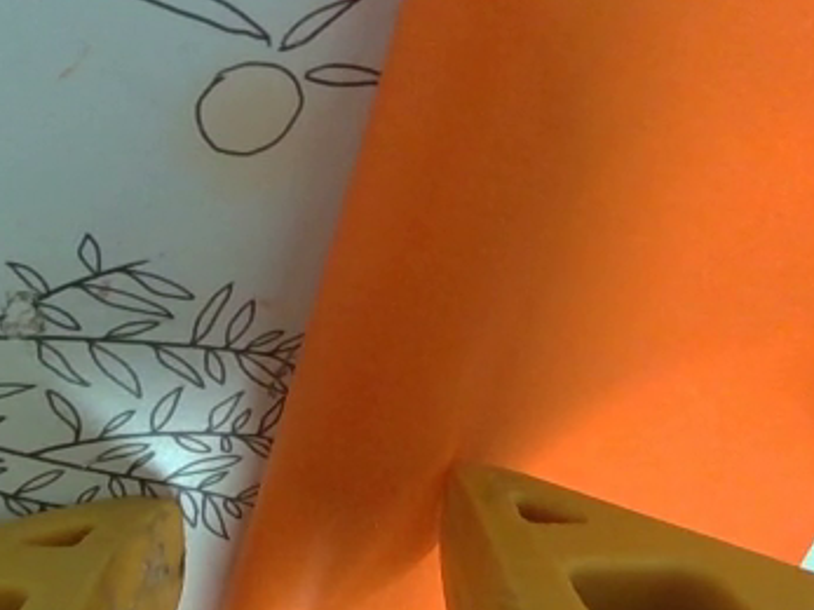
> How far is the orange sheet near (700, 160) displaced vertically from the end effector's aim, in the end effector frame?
up 34 mm
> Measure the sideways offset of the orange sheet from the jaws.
right 39 mm
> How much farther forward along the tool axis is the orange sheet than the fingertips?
12 mm
